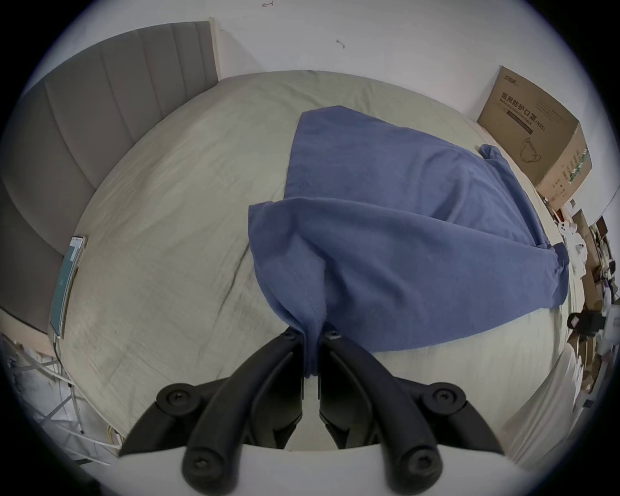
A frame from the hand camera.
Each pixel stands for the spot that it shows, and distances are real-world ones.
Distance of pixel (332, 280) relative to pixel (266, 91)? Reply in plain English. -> From pixel (266, 91) to pixel (332, 280) it is 51.7 cm.
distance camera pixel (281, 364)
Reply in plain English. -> From where the picture was taken, pixel (281, 364) is about 6.7 cm away.
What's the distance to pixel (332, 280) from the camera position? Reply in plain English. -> From where the picture was taken, pixel (332, 280) is about 13.2 cm away.
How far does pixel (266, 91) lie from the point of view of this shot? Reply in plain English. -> The depth of pixel (266, 91) is 36.3 cm.
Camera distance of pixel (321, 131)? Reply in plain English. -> The camera sees pixel (321, 131) at a depth of 23.4 cm.
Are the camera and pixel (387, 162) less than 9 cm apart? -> No
